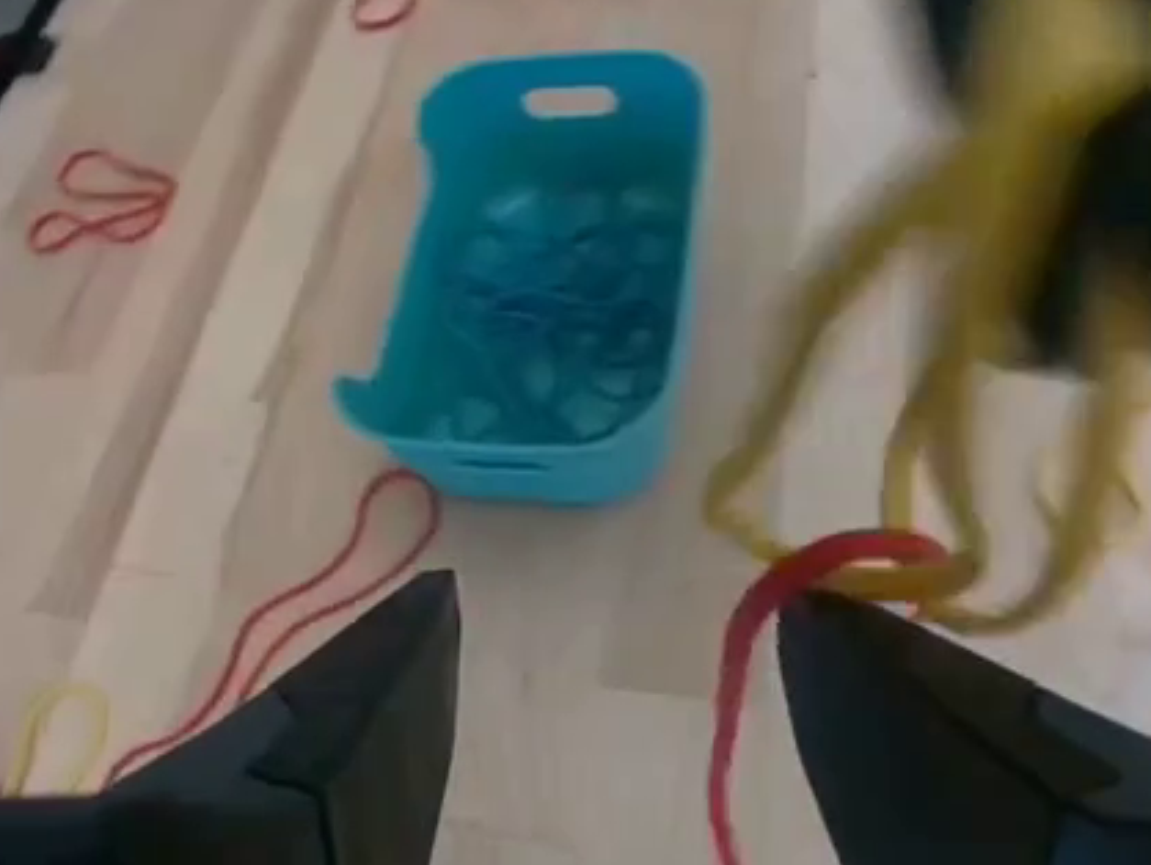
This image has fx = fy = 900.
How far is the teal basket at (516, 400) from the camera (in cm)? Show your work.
True size ≈ 10.0 cm
Edges: (407, 263), (687, 285)
Size in pixels = √((687 - 407)² + (285 - 263)²) = 281 px
Distance from the camera = focal length · true size / size in pixels = 900 · 10.0 / 281 = 32.0 cm
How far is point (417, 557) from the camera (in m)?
0.30
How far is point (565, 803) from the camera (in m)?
0.26
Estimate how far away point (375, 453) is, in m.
0.33
